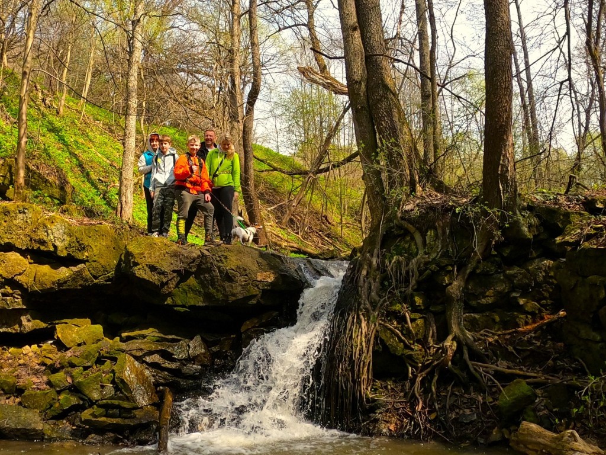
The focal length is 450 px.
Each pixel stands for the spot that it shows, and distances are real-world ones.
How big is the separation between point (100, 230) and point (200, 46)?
7891 mm

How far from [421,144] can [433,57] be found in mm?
1918

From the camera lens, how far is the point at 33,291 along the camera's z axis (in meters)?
7.27

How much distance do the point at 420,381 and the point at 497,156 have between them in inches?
126

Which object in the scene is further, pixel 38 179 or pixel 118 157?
pixel 118 157

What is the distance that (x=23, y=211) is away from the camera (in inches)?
288

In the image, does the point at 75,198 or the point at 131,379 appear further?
the point at 75,198

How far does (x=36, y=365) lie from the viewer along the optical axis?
273 inches

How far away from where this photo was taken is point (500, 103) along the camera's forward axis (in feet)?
20.0

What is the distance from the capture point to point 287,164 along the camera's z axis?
26.7 metres

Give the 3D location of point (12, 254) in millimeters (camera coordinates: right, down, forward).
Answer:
(-4677, 434, 7219)

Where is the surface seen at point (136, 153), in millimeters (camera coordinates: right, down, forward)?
(-6710, -2968, 18047)

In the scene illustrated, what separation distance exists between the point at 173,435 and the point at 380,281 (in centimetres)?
365

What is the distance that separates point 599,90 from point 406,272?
424cm

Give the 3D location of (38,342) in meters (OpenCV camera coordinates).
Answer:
(-4.43, 1.91, 7.49)

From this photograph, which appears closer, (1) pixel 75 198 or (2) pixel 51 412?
(2) pixel 51 412

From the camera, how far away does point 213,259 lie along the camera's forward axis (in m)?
7.89

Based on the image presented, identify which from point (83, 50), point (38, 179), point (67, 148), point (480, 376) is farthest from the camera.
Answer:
point (83, 50)

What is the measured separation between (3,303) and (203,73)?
851cm

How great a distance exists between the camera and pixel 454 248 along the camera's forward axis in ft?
22.2

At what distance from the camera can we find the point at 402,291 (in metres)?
6.73

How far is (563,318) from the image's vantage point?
580 cm

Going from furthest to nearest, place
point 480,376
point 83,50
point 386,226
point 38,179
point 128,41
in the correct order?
point 83,50, point 128,41, point 38,179, point 386,226, point 480,376
